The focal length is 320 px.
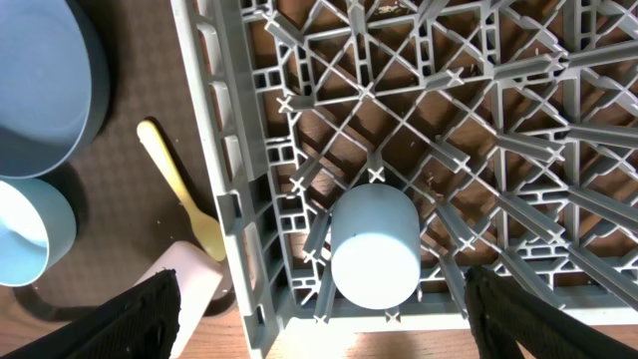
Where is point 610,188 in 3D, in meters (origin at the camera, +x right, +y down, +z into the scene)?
(0.252, 0.009, 0.274)

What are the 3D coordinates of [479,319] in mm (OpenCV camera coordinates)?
(41, 36, 81)

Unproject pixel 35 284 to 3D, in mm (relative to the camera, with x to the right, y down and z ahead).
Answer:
(-350, 133, 400)

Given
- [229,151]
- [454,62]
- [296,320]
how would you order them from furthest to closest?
[296,320] > [454,62] > [229,151]

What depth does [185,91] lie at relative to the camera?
0.311 m

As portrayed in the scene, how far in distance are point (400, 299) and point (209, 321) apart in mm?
256

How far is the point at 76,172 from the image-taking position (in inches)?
13.86

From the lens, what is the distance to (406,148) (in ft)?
0.953

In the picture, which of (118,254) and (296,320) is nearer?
(296,320)

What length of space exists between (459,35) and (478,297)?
0.237 m

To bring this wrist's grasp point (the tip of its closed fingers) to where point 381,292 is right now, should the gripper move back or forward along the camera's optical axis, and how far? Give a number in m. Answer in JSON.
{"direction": "forward", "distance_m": 0.116}

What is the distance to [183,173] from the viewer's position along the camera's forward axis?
33.0cm

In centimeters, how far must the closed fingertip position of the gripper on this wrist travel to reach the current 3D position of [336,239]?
12.7

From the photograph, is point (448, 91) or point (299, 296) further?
point (299, 296)

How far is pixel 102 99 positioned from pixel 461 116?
12.68 inches

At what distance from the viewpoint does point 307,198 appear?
1.015ft

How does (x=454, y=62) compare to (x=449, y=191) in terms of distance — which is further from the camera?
(x=449, y=191)

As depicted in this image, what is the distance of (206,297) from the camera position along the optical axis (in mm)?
315

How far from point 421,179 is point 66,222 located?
37.6cm

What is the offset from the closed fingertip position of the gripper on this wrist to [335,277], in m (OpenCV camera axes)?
(0.013, 0.031, 0.120)

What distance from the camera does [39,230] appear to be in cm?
37.5

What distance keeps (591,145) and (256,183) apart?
27.8 cm

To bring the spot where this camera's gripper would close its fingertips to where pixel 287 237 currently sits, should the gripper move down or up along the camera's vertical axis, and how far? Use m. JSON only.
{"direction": "down", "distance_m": 0.025}

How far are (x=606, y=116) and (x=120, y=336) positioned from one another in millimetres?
341

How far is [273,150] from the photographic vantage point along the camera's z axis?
30.3 cm

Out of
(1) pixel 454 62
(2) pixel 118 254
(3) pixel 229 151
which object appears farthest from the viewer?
(2) pixel 118 254

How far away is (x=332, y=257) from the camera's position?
214 mm
